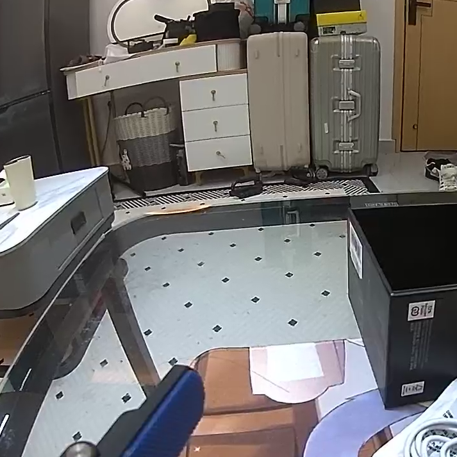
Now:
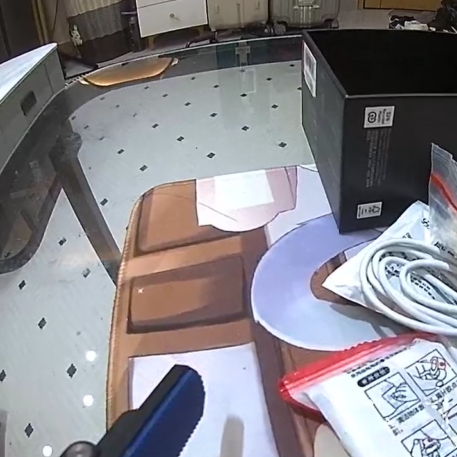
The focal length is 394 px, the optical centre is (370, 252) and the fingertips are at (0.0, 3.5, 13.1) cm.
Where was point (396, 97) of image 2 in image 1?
[436, 292]
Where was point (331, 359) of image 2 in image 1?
out of view
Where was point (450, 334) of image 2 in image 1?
out of view
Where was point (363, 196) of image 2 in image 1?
[407, 377]
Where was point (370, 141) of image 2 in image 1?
[413, 331]
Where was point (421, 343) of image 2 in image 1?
out of view
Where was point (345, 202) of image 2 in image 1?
[391, 383]
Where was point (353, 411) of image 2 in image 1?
out of view
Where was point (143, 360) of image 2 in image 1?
out of view
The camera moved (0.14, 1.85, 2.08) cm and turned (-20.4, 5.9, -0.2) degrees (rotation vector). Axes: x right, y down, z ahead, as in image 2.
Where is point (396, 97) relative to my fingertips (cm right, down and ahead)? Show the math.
Same point in image 1: (436, 292)
Lens distortion: too large to triangulate
Depth by eye ≈ 15.7 cm
Right of the camera ≈ 1.1 cm
Down from the camera ≈ -6.5 cm
Offset = (right, down, depth) − fingertips = (1.1, -6.5, 15.7) − (0.0, 3.5, 13.1) = (1.1, -10.0, 2.6) cm
Would closing now pinch that exact spot? no
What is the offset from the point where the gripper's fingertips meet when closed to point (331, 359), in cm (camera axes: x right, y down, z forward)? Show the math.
Same point in image 1: out of view, so can't triangulate
Depth by eye ≈ 14.0 cm
Right of the camera = (x − centre x) × depth / focal length = (331 − 370) × 14.0 / 394 = -1.4 cm
Down from the camera = (y − centre y) × depth / focal length = (359 − 252) × 14.0 / 394 = 3.8 cm
Offset = (right, down, depth) − fingertips = (-1.4, 3.8, 14.0) − (0.0, 3.5, 13.1) = (-1.4, 0.3, 0.9) cm
Would closing now pinch that exact spot? maybe
